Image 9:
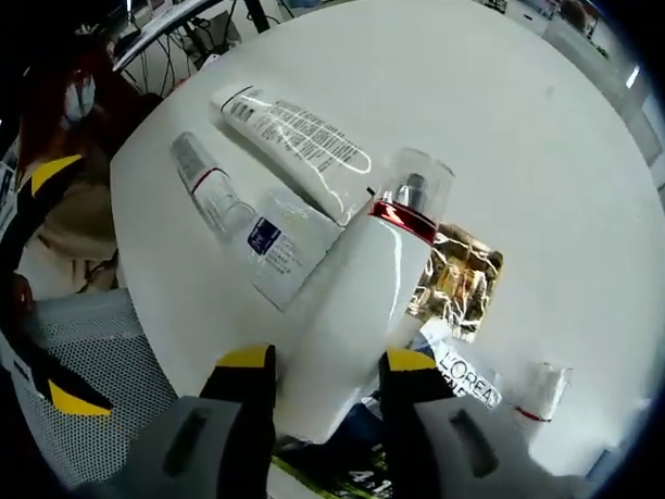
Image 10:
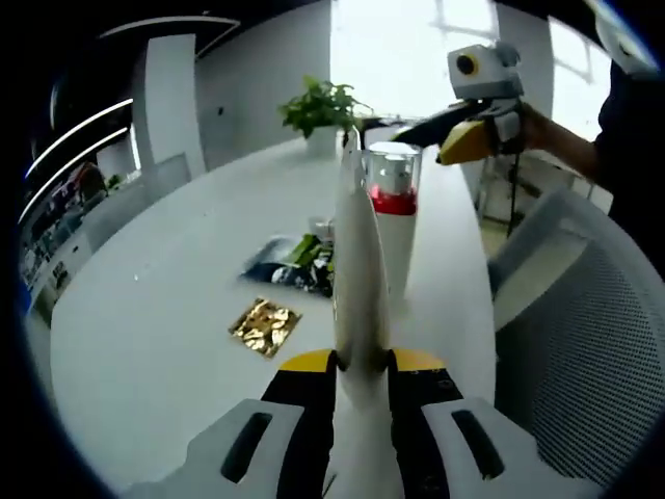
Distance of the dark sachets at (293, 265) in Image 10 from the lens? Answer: 29.2 cm.
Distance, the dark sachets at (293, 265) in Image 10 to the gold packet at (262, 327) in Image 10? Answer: roughly 10.1 cm
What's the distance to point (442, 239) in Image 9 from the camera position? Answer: Roughly 13.5 cm from the viewpoint.
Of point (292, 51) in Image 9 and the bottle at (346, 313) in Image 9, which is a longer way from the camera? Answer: Probably point (292, 51) in Image 9.
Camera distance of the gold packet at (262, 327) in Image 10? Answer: Its depth is about 21.7 cm.
